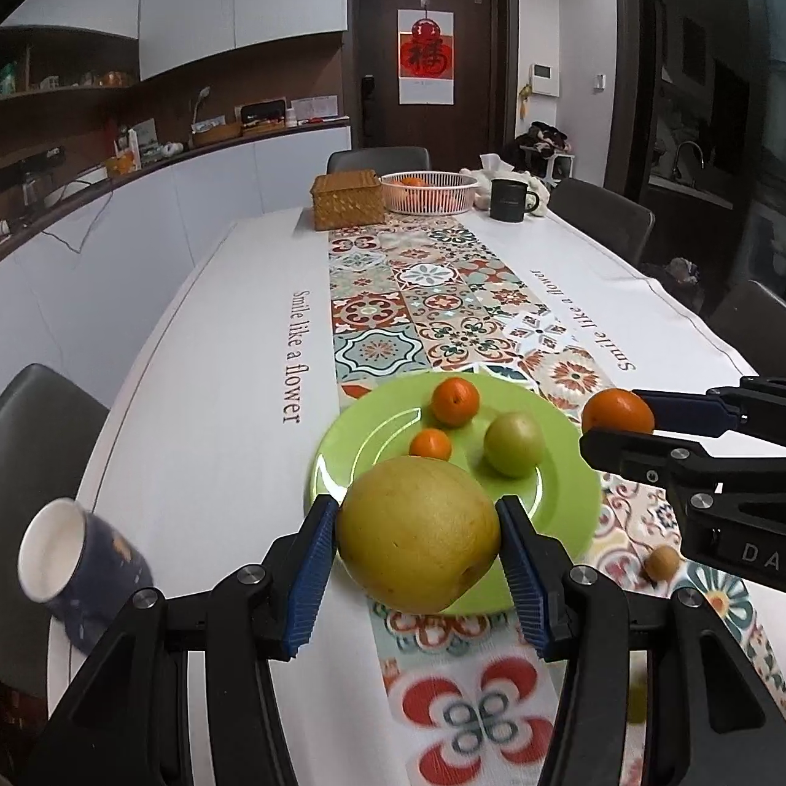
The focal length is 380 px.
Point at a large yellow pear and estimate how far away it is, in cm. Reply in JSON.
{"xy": [417, 533], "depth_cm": 9.5}
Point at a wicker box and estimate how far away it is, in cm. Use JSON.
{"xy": [347, 198], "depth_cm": 71.4}
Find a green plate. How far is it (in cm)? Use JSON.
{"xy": [358, 444], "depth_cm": 30.1}
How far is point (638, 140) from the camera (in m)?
1.284
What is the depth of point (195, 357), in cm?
42.2
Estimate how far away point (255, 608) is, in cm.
6.9
